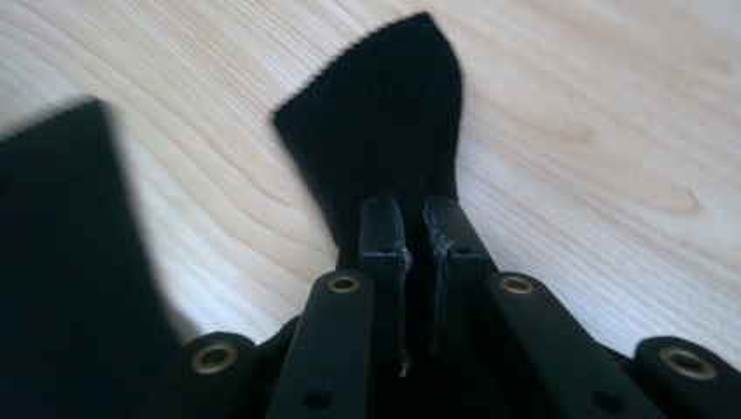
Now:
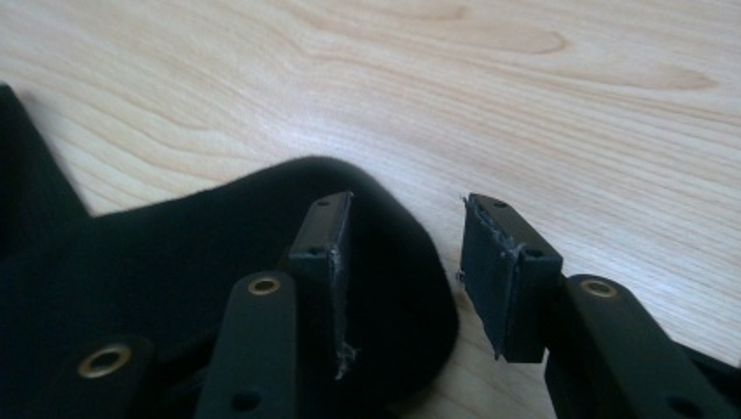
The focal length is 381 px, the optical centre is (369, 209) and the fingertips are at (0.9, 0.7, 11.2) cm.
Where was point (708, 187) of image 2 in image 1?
out of view
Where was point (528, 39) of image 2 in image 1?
[658, 191]
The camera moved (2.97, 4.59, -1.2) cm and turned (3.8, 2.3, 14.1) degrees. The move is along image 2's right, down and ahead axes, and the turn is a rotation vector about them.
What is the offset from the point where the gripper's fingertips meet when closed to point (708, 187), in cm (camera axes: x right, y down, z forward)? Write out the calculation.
Match in image 1: out of view, so can't triangulate
Depth by eye ≈ 11.9 cm
Right of the camera = (x − centre x) × depth / focal length = (708 − 369) × 11.9 / 381 = 10.6 cm
Down from the camera = (y − centre y) × depth / focal length = (187 − 209) × 11.9 / 381 = -0.7 cm
From the fingertips = (right, down, depth) − fingertips = (10.6, -0.7, 11.9) − (0.9, 0.7, 11.2) = (9.7, -1.4, 0.7) cm
Between the fingers? no
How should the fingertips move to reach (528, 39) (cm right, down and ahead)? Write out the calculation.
Match in image 1: (658, 191)
Lens distortion: small
With the camera's turn undone = (658, 191) rotated by (-3.8, -2.3, -14.1) degrees = (623, 151)
Parallax in y = 151 − 39 = 112 px
Pixels from centre = 151 − 209 = -58 px
Depth = (focal length × move down − pixels from centre × move ahead) / parallax = (381 × 4.59 − (-58) × (-1.2)) / 112 = (1748.79 − 69.6) / 112 = 1679.19 / 112 = 15.0 cm
Right of the camera = (x − centre x) × depth / focal length = (528 − 369) × 15.0 / 381 = 6.3 cm
Down from the camera = (y − centre y) × depth / focal length = (39 − 209) × 15.0 / 381 = -6.7 cm
From the fingertips = (right, down, depth) − fingertips = (6.3, -6.7, 15.0) − (0.9, 0.7, 11.2) = (5.4, -7.4, 3.8) cm
Between the fingers? no
